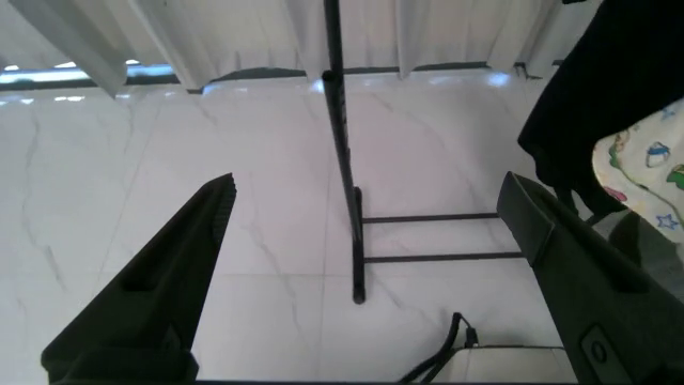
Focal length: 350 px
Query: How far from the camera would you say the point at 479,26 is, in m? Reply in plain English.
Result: The camera sees the point at 479,26 at a depth of 1.38 m.
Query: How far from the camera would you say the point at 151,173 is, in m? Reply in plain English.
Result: The camera sees the point at 151,173 at a depth of 1.40 m.
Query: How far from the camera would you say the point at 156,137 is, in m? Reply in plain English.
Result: The camera sees the point at 156,137 at a depth of 1.48 m.
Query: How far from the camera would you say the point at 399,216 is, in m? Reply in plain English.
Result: The camera sees the point at 399,216 at a depth of 1.25 m.
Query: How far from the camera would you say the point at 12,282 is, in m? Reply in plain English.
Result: The camera sees the point at 12,282 at a depth of 1.22 m.
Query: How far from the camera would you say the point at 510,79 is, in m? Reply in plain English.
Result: The camera sees the point at 510,79 at a depth of 1.49 m.
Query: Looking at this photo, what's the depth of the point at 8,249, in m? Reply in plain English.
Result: Relative to the camera, the point at 8,249 sits at a depth of 1.28 m.
